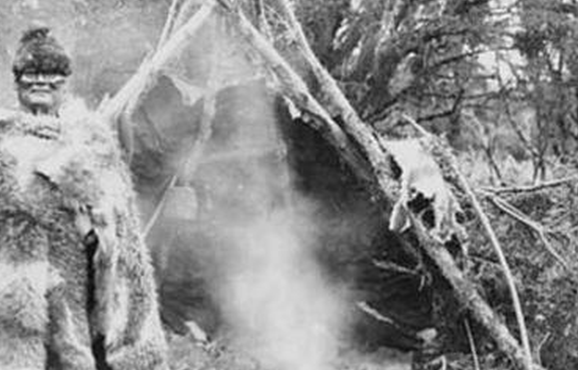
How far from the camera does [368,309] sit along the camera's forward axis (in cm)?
641

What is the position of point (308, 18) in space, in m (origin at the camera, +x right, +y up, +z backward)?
(0.13, 1.14, -7.33)

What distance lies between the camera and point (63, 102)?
14.8 ft

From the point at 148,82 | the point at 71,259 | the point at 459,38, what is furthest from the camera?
the point at 459,38

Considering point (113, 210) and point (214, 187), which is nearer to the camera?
point (113, 210)

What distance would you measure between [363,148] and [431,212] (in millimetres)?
556

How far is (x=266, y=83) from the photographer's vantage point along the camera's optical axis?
607 centimetres

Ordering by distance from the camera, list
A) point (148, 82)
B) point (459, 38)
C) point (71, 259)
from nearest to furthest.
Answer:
1. point (71, 259)
2. point (148, 82)
3. point (459, 38)

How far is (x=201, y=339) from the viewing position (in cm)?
634

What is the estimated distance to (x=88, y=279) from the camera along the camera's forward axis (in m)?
4.26

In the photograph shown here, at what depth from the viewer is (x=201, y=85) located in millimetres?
6338

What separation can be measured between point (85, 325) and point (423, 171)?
92.6 inches

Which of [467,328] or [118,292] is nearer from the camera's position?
[118,292]

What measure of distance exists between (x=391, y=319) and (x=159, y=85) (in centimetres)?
199

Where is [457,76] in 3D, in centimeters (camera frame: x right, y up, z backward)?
(113, 73, -733)

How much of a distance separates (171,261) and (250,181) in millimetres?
712

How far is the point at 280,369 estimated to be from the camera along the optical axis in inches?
241

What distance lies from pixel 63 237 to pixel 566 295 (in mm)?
3158

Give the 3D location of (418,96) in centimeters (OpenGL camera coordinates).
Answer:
(89, 61, -750)

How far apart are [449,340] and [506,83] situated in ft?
6.22

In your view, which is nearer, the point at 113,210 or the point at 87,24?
the point at 113,210

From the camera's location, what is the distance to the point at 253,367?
6.07 m

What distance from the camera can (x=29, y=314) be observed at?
404cm
